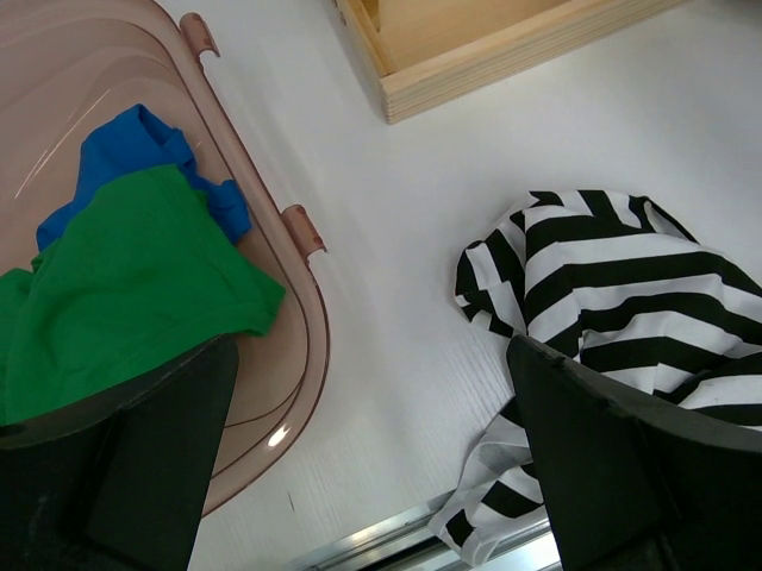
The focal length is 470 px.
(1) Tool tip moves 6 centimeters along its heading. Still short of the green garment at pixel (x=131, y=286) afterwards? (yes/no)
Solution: Yes
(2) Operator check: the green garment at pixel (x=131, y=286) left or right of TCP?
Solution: left
